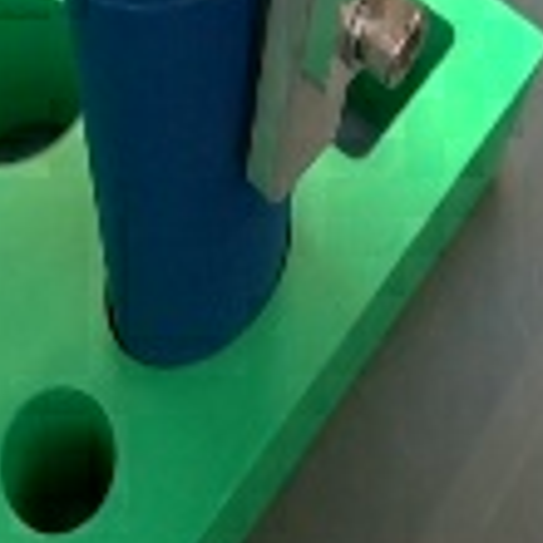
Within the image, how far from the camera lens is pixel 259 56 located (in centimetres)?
12.5

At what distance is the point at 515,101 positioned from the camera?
0.772ft

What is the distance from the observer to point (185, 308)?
164mm

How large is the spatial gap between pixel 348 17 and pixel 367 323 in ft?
0.352

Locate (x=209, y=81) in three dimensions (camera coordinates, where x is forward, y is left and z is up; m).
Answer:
(0.121, 0.010, 0.023)

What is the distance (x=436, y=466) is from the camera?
235 mm

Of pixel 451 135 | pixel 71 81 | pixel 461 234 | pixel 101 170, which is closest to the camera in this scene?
pixel 101 170

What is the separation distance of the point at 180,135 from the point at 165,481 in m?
0.070

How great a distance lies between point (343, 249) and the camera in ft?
0.667

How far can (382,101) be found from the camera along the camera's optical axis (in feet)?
0.898

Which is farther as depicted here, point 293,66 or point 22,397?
point 22,397

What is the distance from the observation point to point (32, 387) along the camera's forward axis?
0.585ft

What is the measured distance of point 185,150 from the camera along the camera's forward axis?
0.130 meters

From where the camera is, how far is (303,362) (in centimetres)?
18.9

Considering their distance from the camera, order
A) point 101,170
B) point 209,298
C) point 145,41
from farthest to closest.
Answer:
point 209,298 → point 101,170 → point 145,41

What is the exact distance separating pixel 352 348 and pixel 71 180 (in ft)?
0.269

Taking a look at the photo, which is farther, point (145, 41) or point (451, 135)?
point (451, 135)

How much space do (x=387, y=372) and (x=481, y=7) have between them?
8.8 centimetres

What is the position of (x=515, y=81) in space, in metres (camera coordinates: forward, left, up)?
(0.232, -0.069, 0.041)

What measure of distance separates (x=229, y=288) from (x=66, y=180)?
62 millimetres

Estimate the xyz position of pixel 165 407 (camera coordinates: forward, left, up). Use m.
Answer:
(0.181, 0.025, -0.024)

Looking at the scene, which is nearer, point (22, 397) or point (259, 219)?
point (259, 219)

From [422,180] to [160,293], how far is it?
8.6cm
